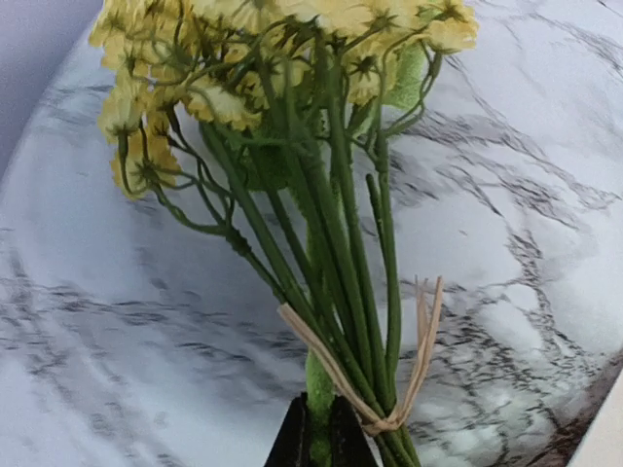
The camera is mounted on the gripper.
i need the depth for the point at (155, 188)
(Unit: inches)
Roughly 4.0 in.

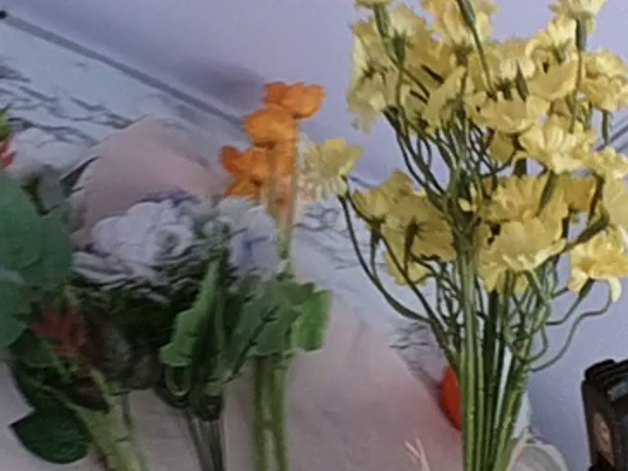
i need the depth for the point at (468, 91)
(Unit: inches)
Roughly 6.3 in.

